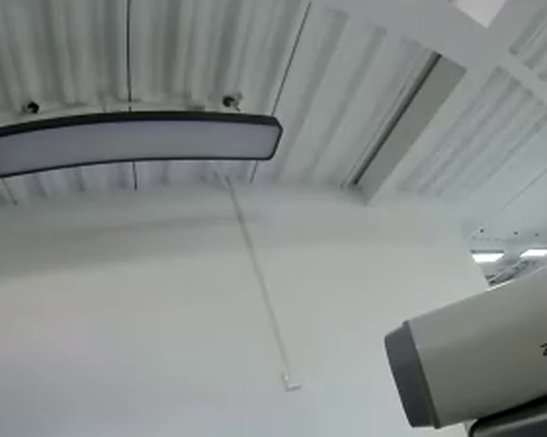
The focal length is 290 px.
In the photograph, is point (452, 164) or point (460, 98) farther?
point (452, 164)

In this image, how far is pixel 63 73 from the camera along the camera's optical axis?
114.2cm

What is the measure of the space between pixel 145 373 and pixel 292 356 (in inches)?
25.71

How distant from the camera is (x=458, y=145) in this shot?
2175 millimetres

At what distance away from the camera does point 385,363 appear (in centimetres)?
131.1

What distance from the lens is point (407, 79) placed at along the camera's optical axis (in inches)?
67.77

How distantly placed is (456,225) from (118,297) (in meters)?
2.546

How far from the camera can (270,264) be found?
1.548 m

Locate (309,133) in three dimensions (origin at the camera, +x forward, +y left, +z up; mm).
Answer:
(1856, -217, 521)

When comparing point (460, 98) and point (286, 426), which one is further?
point (460, 98)

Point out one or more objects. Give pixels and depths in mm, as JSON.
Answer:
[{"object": "hair dryer", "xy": [506, 348], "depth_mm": 104}]

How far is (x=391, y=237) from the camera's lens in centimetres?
197.3

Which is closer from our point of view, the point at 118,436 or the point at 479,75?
the point at 118,436

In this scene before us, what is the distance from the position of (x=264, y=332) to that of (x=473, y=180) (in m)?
2.424

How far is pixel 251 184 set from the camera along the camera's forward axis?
194.4cm

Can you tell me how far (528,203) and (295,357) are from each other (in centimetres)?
361.4

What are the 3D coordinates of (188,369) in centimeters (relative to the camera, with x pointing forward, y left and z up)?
(107.0, 35.7, -60.9)

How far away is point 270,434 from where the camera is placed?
961 millimetres
